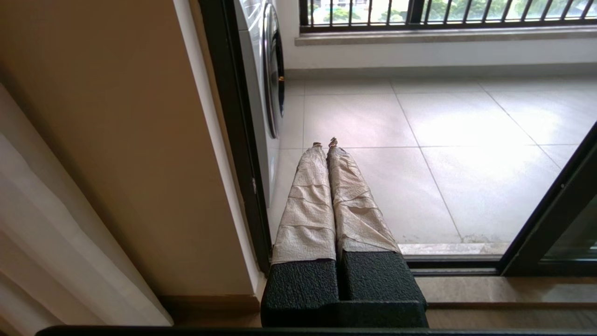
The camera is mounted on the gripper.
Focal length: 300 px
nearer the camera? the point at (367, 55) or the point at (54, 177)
The point at (54, 177).
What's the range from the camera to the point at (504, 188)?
~1.33 meters.
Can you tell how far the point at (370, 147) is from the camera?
~1.57 meters.
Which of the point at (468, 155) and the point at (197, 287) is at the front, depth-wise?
The point at (197, 287).
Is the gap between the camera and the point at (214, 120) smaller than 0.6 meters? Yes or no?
Yes.
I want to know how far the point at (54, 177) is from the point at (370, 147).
~1.37 meters.
